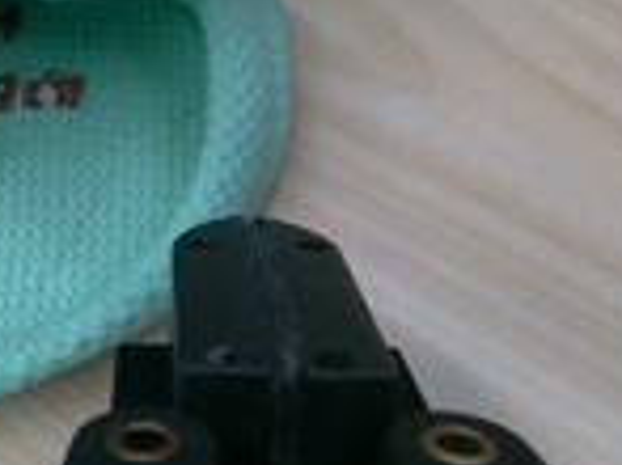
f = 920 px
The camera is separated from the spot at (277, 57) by 5 inches.
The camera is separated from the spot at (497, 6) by 7 inches.
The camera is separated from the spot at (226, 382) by 3 inches.
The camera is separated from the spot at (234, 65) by 5 inches.
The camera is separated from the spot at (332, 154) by 6 inches.
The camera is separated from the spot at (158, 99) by 6 inches.
